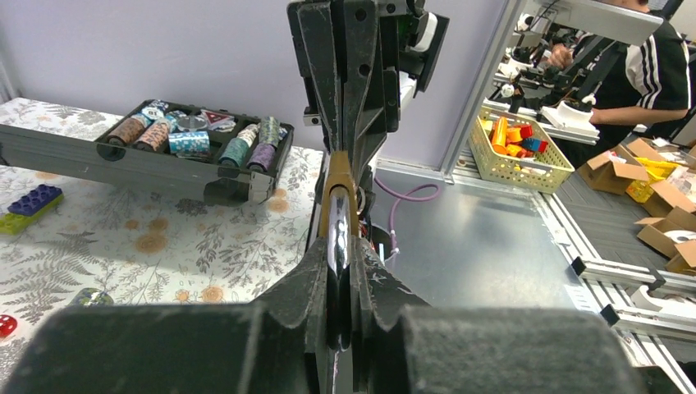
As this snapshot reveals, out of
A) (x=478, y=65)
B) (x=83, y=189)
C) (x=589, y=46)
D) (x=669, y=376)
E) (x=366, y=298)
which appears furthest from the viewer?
(x=589, y=46)

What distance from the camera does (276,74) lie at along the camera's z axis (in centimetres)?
77.1

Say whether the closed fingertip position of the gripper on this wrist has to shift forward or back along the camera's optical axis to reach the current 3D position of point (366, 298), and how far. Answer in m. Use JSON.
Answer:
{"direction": "back", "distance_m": 0.068}

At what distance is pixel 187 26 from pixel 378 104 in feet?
2.108

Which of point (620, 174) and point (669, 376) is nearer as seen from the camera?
point (669, 376)

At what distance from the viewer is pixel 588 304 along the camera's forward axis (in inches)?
23.88

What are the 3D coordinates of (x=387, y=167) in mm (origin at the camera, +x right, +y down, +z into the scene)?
(91, -81, 847)

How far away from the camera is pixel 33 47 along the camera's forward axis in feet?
2.462

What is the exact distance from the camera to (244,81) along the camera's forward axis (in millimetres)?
783

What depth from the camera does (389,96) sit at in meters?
0.266

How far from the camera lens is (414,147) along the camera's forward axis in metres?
0.858

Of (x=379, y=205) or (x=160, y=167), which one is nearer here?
(x=160, y=167)

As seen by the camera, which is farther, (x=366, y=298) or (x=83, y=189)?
(x=83, y=189)

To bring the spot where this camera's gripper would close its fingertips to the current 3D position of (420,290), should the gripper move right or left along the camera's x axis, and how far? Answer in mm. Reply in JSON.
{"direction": "right", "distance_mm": 115}

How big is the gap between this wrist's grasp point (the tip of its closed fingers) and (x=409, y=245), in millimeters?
511

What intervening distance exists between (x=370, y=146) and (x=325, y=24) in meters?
0.090

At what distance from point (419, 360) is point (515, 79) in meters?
1.362

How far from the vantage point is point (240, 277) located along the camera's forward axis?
0.519 m

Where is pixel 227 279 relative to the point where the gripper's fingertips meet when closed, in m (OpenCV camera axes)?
(-0.175, 0.096, 0.363)

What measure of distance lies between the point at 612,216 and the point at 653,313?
2329 mm

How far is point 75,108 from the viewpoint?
0.799 metres

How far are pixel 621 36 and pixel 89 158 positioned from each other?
3.579ft

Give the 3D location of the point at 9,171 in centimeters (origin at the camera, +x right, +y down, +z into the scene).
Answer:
(-58.9, -5.1, 60.5)

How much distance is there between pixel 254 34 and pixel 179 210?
392 millimetres

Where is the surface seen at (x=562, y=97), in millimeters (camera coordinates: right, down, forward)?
(754, -367, 1239)

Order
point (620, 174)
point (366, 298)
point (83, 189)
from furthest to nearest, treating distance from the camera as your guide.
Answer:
point (620, 174) → point (83, 189) → point (366, 298)

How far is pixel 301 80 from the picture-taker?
776 mm
